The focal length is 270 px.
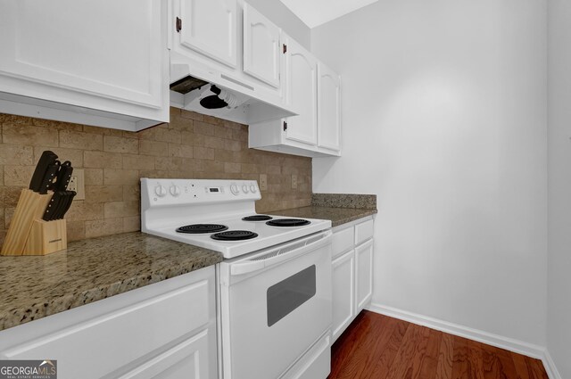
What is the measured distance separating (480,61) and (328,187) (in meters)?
1.52

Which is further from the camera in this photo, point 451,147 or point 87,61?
point 451,147

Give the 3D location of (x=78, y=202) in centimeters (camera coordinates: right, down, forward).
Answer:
(-91, 6, 116)

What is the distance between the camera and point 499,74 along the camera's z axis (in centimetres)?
184

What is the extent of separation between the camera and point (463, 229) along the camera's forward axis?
1993 mm

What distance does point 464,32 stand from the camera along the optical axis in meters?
1.97

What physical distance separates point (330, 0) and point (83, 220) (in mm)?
2496

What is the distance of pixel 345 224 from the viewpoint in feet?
6.13

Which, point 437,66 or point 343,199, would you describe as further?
point 343,199

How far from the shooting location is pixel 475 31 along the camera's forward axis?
1.93 metres

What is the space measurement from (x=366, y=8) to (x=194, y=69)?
6.75 ft

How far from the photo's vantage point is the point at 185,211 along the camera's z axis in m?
1.47

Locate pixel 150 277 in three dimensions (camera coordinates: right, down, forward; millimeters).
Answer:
(-368, 241, 724)

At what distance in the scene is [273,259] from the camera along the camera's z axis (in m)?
1.09

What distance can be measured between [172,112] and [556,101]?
220 centimetres

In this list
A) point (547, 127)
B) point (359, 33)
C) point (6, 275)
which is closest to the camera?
point (6, 275)

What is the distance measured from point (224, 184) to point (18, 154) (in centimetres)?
94

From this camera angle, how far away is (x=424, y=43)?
7.02 ft

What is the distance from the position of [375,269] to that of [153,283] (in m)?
2.07

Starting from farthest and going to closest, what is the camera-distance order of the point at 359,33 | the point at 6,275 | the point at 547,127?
the point at 359,33, the point at 547,127, the point at 6,275

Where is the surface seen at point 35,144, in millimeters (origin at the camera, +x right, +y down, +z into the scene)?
(-986, -179, 1047)

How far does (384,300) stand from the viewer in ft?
7.68
